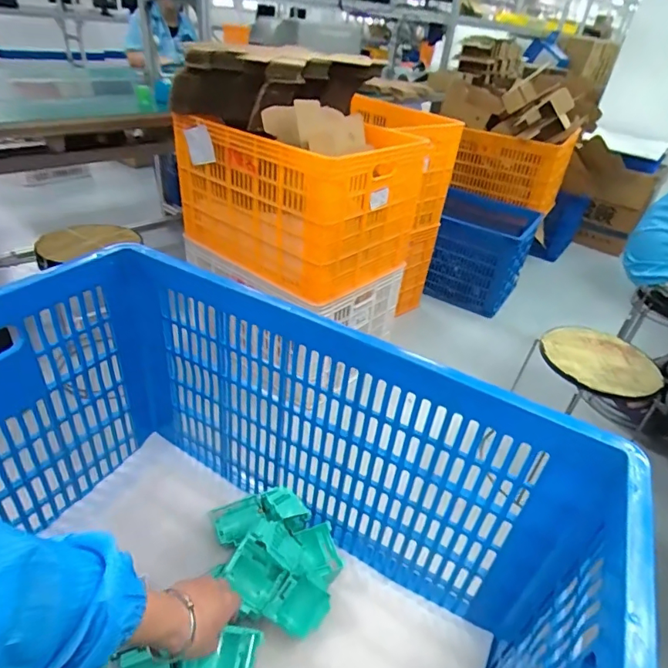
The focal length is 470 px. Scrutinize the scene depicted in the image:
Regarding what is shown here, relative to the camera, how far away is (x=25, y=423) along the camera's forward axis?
0.61 m

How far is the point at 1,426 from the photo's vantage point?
1.902 ft

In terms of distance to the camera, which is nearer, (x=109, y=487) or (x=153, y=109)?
(x=109, y=487)

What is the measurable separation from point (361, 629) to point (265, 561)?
0.16 m

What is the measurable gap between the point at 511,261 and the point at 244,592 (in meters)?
1.93

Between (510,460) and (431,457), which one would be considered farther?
(431,457)

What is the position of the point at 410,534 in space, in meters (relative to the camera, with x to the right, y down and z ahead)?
(0.104, 0.272, 0.636)

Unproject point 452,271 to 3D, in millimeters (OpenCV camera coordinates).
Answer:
(580, -304, 2294)

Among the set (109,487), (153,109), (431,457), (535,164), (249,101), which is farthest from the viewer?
(535,164)

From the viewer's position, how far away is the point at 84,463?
2.396 ft

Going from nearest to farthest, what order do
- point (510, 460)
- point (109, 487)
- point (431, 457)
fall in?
point (510, 460) < point (431, 457) < point (109, 487)

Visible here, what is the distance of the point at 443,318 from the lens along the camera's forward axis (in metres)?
2.15

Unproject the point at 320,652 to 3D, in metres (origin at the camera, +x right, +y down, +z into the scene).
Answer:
(-0.017, 0.413, 0.606)

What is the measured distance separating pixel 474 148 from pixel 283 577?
2.39 meters

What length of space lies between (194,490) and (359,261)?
855mm

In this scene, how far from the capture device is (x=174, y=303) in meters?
0.66

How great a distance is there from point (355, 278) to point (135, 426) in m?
0.80

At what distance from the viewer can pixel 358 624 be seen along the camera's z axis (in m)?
0.63

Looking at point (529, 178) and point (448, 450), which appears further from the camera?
point (529, 178)

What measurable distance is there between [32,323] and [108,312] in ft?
0.37

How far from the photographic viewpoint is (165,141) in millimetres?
2037

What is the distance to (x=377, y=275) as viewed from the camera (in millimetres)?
1519

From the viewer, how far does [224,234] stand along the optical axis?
4.827ft
